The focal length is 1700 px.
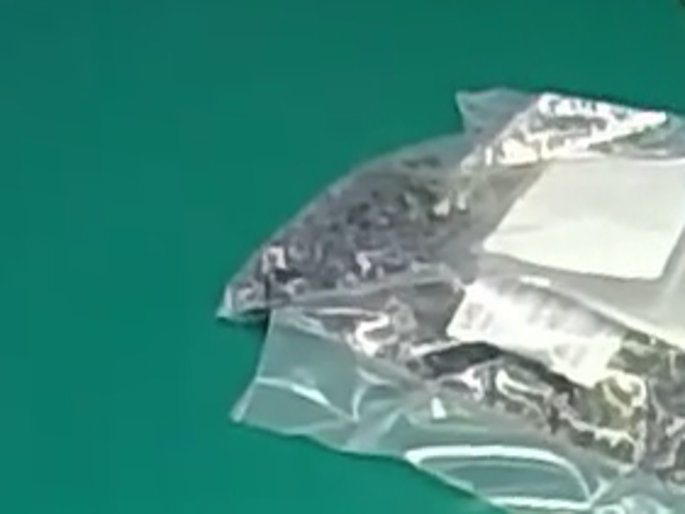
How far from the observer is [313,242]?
49.3 centimetres

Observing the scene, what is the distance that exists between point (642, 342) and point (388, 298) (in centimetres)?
7.1

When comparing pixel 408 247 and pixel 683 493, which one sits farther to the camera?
pixel 408 247

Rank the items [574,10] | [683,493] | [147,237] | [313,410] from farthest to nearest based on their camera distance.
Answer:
1. [147,237]
2. [574,10]
3. [313,410]
4. [683,493]

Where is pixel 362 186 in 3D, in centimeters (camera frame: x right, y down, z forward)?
(0.6, -2.1, 51.2)

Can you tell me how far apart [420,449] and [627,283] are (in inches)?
2.74

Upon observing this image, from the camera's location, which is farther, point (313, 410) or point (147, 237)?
point (147, 237)

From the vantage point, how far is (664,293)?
1.424ft

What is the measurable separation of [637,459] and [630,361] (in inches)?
1.13

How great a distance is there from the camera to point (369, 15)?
936mm

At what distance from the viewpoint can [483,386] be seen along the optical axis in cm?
44.3

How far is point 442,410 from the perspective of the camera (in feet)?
1.455

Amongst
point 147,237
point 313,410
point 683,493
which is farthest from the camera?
point 147,237

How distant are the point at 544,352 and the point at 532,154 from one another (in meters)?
0.076

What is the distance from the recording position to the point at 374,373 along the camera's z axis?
45.6cm

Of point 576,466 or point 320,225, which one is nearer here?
point 576,466

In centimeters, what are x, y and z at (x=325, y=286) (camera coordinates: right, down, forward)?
(-0.5, 0.8, 47.7)

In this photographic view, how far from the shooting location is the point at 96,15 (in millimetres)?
947

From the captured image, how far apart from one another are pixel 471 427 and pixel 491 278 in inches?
1.64

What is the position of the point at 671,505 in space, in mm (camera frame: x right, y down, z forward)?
(81, 61, 412)

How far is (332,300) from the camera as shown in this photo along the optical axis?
0.472m

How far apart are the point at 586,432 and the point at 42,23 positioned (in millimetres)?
616

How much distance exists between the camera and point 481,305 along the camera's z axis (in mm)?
455
